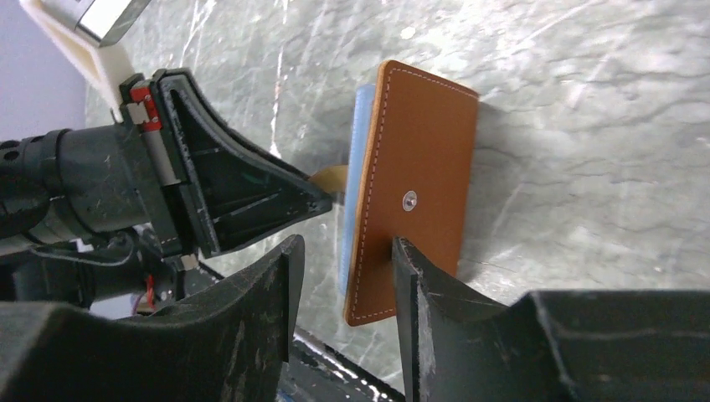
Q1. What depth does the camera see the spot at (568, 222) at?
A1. Around 16.8 cm.

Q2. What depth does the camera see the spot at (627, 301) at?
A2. Around 3.3 cm.

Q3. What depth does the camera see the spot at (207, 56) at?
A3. Around 35.4 cm.

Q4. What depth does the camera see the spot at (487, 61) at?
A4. Around 18.7 cm.

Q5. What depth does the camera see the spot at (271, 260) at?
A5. Around 11.3 cm.

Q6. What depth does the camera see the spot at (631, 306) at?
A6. Around 3.3 cm.

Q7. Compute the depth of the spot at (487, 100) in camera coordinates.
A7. Around 18.8 cm.

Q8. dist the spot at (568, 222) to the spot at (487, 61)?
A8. Around 9.0 cm.

